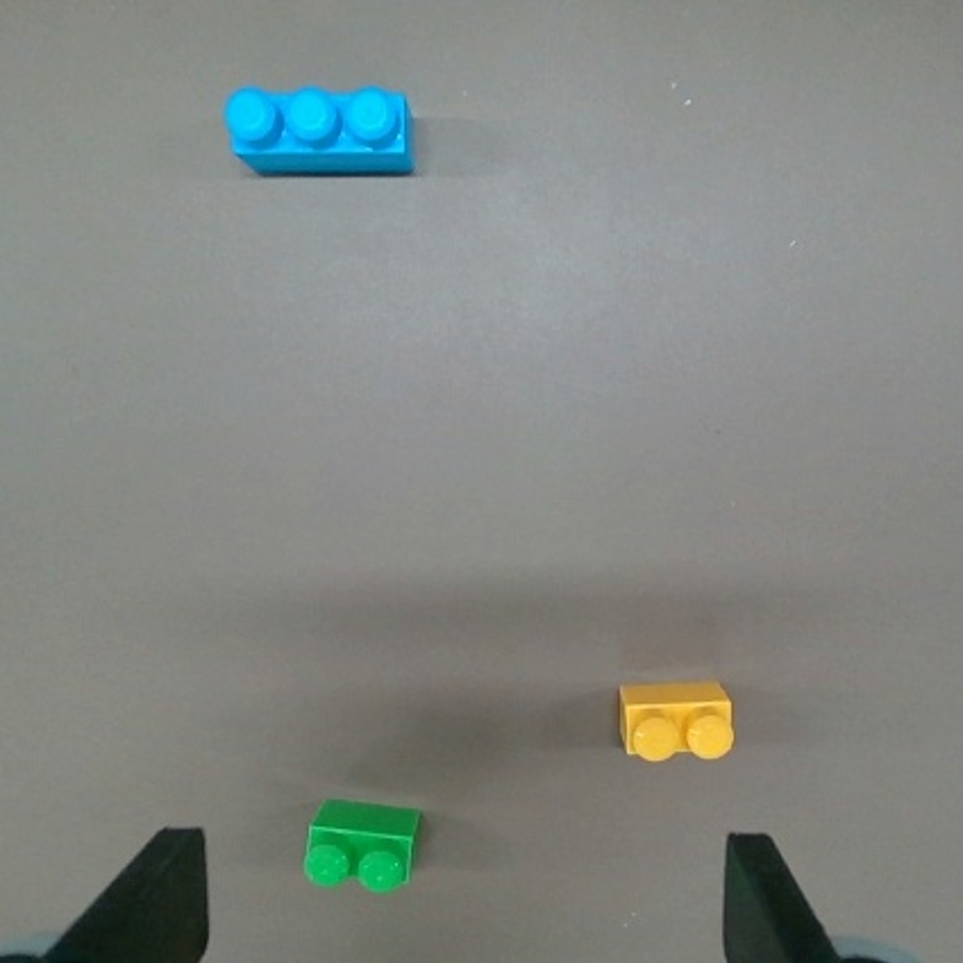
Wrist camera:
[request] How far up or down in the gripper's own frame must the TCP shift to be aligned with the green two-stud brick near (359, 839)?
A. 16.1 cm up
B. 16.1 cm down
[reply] B
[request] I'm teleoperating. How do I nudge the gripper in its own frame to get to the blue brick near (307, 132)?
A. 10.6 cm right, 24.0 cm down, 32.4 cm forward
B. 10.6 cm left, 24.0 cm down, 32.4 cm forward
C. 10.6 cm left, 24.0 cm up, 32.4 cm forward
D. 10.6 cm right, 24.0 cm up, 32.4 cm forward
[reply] C
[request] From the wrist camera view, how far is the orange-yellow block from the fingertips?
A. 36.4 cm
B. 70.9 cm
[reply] A
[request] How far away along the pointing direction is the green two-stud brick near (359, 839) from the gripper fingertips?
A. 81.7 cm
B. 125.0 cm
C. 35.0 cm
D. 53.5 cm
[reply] C
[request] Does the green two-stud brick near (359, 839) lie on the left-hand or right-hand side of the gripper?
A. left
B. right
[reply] A
